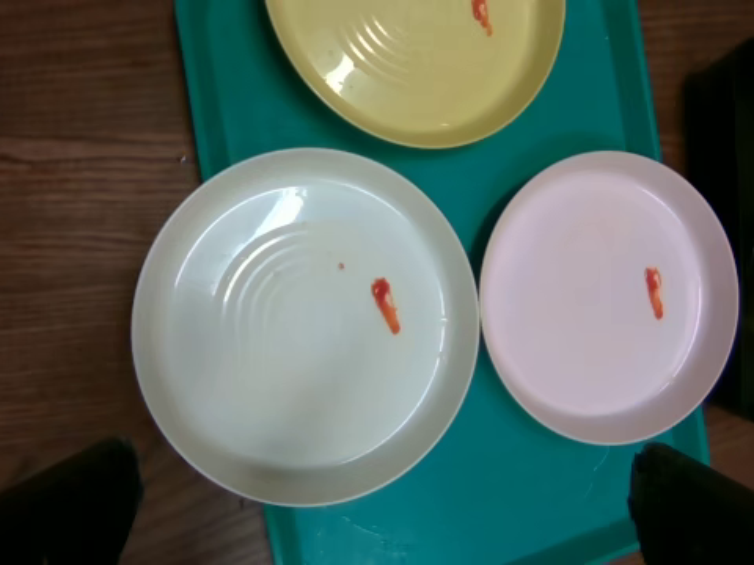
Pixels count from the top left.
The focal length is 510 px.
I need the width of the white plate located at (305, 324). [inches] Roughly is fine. 7 in wide.
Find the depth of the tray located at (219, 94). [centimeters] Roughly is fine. The tray located at (219, 94) sits about 28 cm away.
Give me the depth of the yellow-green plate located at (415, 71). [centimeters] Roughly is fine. 31 cm or so.
